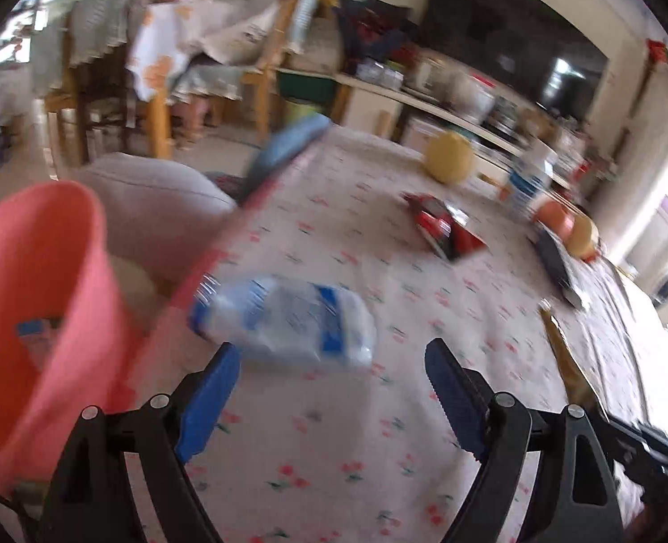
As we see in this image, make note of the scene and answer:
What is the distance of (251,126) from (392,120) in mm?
876

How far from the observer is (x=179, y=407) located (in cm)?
6.6

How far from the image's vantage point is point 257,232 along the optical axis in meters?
0.205

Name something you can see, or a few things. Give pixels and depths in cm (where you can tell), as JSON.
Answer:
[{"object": "table", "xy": [336, 449], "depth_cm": 11.5}, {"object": "pink bin", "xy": [36, 302]}, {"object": "white-and-blue plastic packet", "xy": [287, 322], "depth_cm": 13.0}]

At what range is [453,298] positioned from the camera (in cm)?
20.7

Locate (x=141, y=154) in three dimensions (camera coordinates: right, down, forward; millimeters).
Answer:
(-964, -585, 1036)

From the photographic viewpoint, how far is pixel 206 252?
18.2 centimetres

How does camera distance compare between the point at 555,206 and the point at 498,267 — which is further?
the point at 555,206

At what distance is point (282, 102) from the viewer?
4.270ft

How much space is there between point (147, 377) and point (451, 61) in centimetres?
173.8

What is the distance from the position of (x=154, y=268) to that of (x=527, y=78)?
6.205 feet

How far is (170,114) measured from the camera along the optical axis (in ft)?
3.906

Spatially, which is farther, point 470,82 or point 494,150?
point 494,150

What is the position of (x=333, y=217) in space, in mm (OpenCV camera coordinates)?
(-1, -48, 241)

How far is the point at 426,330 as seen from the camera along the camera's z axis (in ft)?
0.586

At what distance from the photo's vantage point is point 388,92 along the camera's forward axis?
108.4cm

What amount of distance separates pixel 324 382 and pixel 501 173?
1.535 meters

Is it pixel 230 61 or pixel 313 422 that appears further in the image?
pixel 230 61
